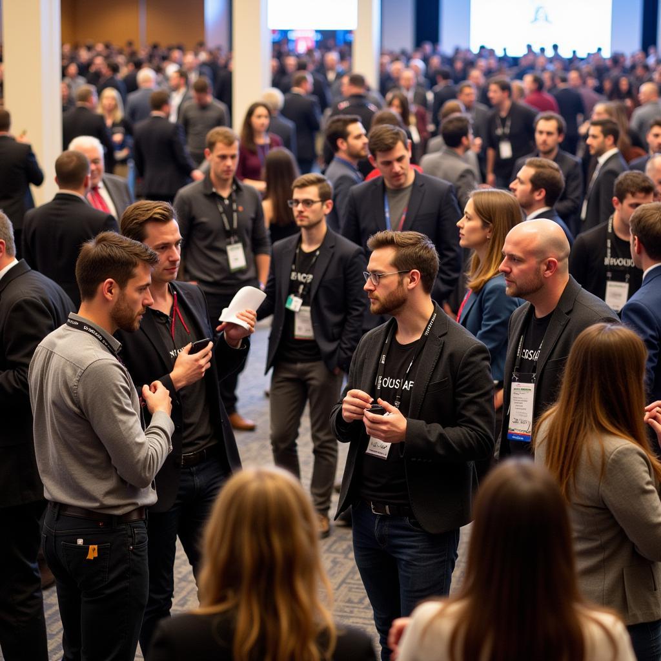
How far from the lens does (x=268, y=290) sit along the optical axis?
4.68m

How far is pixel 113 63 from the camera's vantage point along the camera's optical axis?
13750 mm

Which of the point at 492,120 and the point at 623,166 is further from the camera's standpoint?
the point at 492,120

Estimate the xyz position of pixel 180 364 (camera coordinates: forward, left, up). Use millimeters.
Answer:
(2809, 450, -102)

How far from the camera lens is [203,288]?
5434mm

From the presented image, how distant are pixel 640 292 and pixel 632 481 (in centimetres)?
131

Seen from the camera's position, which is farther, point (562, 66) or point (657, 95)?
point (562, 66)

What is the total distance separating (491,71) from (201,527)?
1818cm

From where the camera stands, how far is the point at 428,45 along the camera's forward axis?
2298 cm

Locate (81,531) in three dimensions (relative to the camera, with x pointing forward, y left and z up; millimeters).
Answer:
(2484, 662, -534)

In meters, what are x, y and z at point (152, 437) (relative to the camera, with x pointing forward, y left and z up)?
(2.52, 0.48, -0.29)

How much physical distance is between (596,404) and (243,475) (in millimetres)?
953

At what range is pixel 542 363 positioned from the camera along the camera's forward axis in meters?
2.89

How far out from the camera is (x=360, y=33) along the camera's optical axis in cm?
1484

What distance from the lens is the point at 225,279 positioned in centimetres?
546

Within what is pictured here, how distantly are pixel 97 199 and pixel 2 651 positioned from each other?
3005 millimetres

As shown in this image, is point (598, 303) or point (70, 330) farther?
point (598, 303)

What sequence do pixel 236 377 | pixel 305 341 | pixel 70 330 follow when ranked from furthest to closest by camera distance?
pixel 236 377
pixel 305 341
pixel 70 330

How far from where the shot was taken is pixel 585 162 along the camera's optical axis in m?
9.08

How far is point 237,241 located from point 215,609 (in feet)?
13.3

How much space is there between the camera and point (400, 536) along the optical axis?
8.81 feet

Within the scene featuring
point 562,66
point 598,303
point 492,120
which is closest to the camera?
point 598,303

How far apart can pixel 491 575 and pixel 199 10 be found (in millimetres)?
27709
